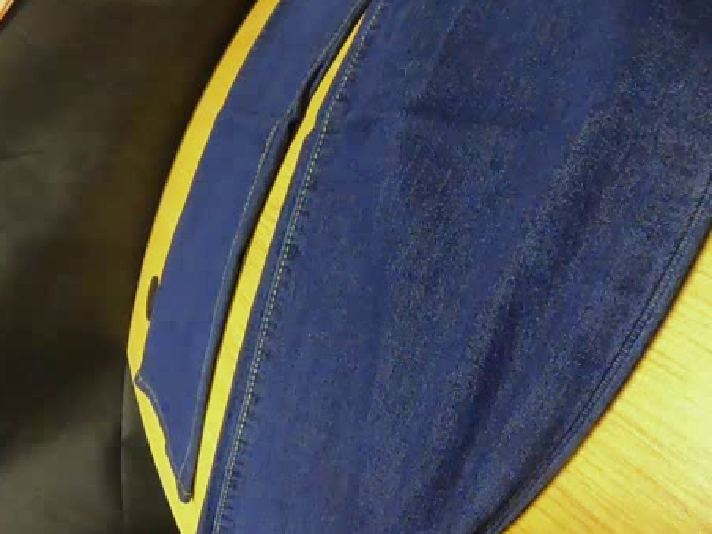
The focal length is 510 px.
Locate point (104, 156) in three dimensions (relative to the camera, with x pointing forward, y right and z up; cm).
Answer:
(57.1, -31.9, 17.0)

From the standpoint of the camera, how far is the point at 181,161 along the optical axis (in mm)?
580

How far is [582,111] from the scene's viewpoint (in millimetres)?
117

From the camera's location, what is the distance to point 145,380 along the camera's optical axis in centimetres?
46.8

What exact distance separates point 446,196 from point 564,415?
83 millimetres

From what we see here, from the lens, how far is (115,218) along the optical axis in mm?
612

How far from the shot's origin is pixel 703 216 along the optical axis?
0.290ft

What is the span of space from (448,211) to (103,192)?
57.1 cm

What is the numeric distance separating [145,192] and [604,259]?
633 millimetres

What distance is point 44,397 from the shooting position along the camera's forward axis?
1.966ft

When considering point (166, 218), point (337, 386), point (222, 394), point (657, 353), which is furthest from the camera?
point (166, 218)

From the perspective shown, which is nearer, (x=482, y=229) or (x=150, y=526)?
(x=482, y=229)

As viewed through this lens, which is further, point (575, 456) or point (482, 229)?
point (482, 229)

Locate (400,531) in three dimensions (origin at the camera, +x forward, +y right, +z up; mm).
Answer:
(135, 11, -92)

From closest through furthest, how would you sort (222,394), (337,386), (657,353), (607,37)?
(657,353) < (607,37) < (337,386) < (222,394)

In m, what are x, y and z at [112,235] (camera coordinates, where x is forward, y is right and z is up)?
(0.619, -0.324, 0.062)

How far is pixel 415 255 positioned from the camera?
0.520ft

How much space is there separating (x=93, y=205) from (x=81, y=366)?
0.251m

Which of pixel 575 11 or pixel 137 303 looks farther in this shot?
pixel 137 303

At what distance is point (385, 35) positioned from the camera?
210 millimetres

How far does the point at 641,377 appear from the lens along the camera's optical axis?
93 millimetres

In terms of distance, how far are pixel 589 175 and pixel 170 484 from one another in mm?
425

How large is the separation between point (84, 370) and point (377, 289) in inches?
24.83
